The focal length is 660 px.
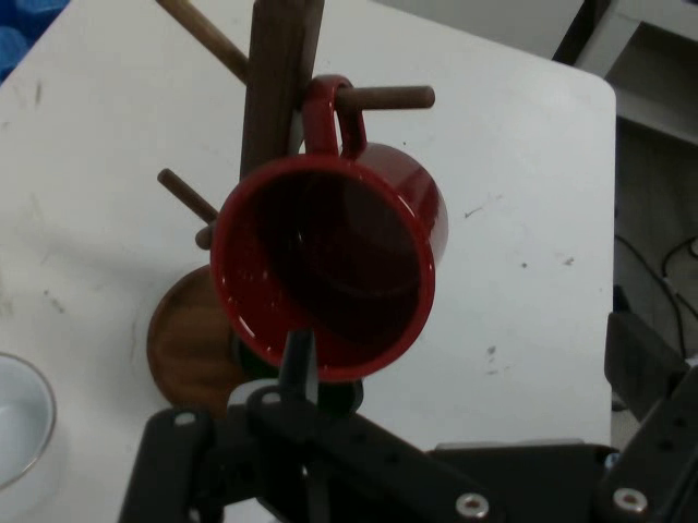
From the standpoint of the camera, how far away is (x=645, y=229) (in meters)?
1.400

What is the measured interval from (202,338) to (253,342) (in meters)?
0.210

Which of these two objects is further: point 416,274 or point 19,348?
point 19,348

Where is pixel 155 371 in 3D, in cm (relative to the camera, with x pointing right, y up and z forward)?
(-13.7, -7.8, 46.9)

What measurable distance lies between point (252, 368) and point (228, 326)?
7.8 centimetres

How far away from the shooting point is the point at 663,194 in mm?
1468

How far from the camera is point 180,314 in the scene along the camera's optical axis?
49.7 centimetres

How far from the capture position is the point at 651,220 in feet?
4.650

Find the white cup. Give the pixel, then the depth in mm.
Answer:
[20, 432], 437 mm

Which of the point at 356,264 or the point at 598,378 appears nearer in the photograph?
the point at 356,264

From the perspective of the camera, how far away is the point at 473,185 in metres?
0.645

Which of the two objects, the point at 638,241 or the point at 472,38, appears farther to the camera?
the point at 638,241

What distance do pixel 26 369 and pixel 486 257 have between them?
0.384 metres

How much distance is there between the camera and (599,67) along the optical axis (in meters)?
1.198

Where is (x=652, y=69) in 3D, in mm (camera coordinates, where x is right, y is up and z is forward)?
(627, 398, 1378)

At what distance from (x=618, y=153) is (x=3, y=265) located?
135.7cm

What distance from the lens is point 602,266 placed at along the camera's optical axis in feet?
2.047

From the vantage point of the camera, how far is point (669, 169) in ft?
4.977
